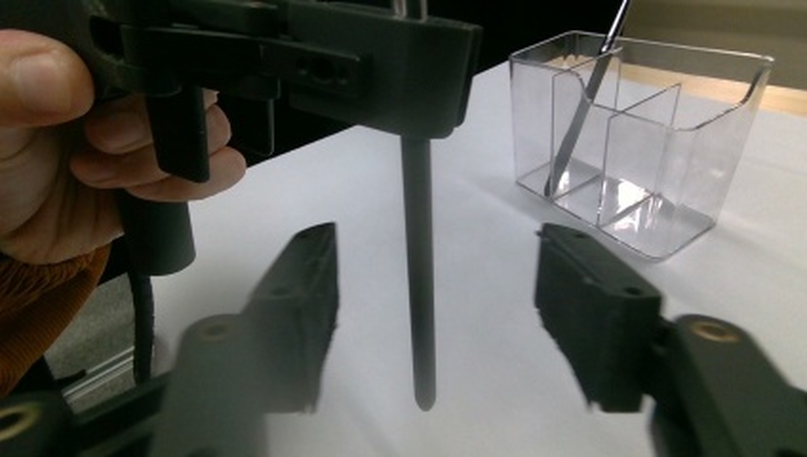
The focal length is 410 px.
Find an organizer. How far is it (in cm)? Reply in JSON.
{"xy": [636, 174], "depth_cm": 22.4}
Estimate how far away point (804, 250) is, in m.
0.227
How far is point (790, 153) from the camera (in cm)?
29.2
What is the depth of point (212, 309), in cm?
28.9
